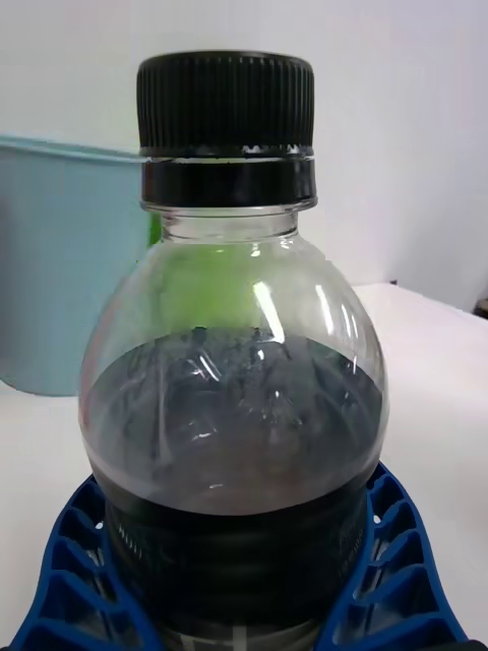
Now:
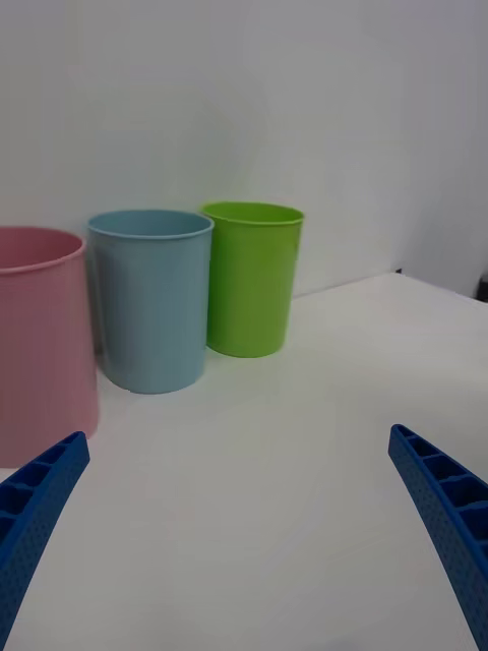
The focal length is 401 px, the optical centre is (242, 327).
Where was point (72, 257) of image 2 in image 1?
out of view
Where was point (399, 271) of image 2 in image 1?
[393, 282]
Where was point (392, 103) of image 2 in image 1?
[402, 77]
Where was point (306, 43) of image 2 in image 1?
out of view
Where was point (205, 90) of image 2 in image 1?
out of view
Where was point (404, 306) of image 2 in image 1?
[401, 318]
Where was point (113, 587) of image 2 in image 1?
out of view
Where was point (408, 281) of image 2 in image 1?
[404, 292]
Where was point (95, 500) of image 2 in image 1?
out of view
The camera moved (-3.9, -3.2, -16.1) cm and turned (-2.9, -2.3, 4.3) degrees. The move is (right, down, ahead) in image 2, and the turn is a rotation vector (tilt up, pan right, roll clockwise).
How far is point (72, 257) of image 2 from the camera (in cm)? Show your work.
In image 1: out of view, so can't triangulate
Estimated depth ≈ 37.5 cm
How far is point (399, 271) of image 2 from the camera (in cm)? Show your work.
In image 1: (393, 282)
Lens distortion: small
With the camera's turn undone = (393, 282) rotated by (2.9, 2.3, -4.3) degrees = (408, 248)
Shift in y = 248 − 271 = -23 px
Pixels from centre = 248 − 327 = -79 px
Depth = (focal length × move down − pixels from centre × move ahead) / shift = (401 × (-3.2) − (-79) × (-16.1)) / (-23) = (-1283.2 − 1271.9) / (-23) = -2555.1 / (-23) = 111.1 cm
